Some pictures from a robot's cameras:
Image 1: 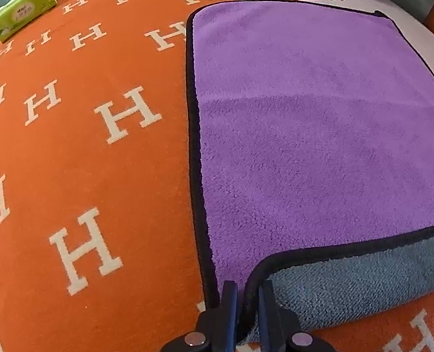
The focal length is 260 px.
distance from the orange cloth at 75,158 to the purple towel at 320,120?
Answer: Best guess: 18.5 cm.
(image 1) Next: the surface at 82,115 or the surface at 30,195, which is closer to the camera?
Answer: The surface at 30,195, by the look of it.
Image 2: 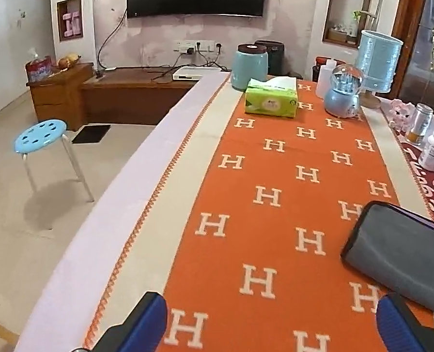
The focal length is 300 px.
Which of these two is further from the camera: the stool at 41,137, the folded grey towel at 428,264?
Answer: The stool is the more distant one.
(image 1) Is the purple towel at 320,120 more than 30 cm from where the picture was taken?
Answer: no
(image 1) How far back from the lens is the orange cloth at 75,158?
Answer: Approximately 17.9 cm.
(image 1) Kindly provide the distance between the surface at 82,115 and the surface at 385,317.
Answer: About 27.5 cm apart.
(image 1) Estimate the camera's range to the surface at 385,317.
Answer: The camera is 11.9 cm from the surface at 385,317.
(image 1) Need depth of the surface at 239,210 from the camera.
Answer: It's roughly 14.9 cm from the lens.
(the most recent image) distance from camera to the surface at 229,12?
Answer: I'd estimate 200.2 cm.
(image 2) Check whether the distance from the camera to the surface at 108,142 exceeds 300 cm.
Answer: no
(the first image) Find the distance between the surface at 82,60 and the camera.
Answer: That's 23.7 cm.
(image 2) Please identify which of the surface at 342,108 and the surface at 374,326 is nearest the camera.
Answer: It looks like the surface at 374,326 is nearer.
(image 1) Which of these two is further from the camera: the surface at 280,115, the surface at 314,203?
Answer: The surface at 280,115 is the farther one.
